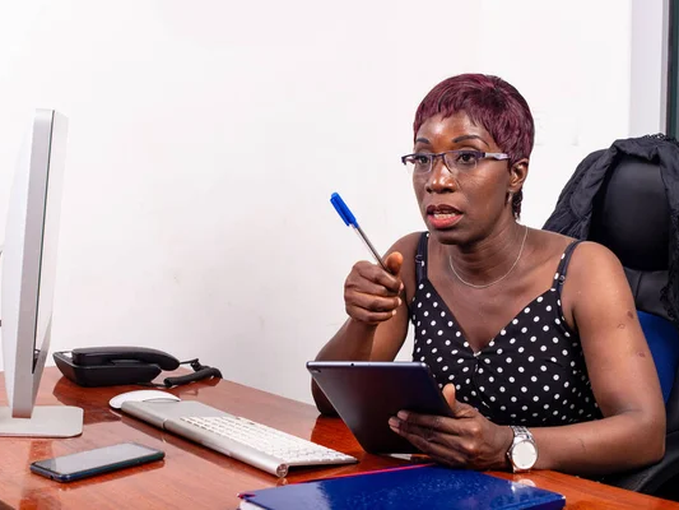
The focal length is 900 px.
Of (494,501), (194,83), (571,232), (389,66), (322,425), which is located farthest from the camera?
(389,66)

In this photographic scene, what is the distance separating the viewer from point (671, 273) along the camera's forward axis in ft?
5.64

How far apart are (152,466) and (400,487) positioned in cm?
37

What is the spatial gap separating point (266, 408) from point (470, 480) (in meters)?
0.59

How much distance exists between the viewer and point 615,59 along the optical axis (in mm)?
2770

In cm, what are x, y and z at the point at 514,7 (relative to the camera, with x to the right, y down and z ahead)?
(58, -83, 301)

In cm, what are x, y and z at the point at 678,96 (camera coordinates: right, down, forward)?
(107, -50, 286)

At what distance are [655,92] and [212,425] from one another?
2.02 m

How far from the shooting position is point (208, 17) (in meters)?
2.32

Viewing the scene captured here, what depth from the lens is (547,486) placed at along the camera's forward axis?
1.15 metres

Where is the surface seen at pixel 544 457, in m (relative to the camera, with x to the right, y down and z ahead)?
(0.29, 0.28, 1.25)

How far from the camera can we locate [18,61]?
200 cm

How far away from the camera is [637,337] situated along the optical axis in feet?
4.83

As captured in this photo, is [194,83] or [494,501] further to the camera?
[194,83]

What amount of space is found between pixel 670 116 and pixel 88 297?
6.16ft

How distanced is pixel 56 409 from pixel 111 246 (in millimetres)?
695

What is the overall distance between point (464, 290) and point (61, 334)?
99 cm

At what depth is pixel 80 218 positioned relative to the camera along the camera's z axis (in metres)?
2.12

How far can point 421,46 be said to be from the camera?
111 inches

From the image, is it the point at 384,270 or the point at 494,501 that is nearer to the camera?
the point at 494,501

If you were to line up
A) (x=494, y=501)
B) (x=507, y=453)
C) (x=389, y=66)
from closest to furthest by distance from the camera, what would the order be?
1. (x=494, y=501)
2. (x=507, y=453)
3. (x=389, y=66)

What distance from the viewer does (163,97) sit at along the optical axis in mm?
2242

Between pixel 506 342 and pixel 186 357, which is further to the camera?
pixel 186 357
